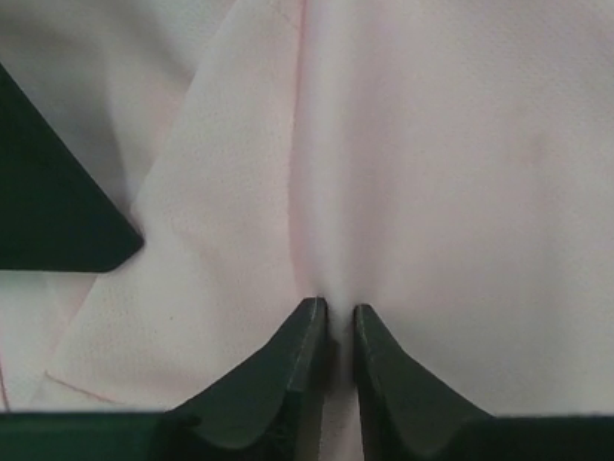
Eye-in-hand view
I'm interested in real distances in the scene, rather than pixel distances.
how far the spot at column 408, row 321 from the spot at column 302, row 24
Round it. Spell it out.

Eight centimetres

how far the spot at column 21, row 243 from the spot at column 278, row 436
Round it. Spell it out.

Nine centimetres

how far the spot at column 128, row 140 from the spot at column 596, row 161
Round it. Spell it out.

Thirteen centimetres

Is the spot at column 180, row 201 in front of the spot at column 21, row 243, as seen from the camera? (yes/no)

No

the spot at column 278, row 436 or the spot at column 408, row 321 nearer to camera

The spot at column 278, row 436

